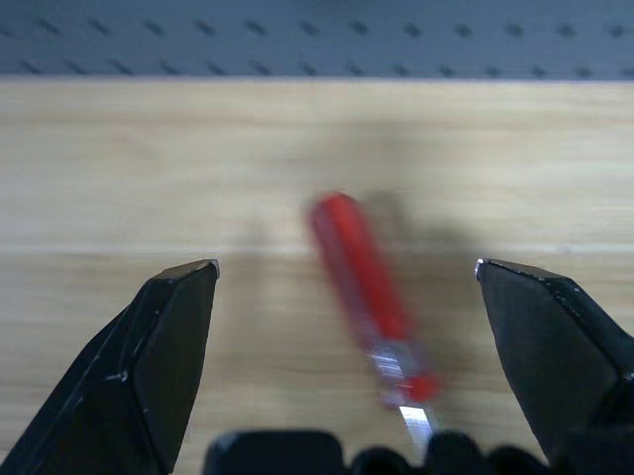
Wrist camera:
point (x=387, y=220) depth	17.0 cm
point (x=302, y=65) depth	19.9 cm
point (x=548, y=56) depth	18.8 cm
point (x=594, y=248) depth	16.3 cm
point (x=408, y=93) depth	19.9 cm
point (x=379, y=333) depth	14.2 cm
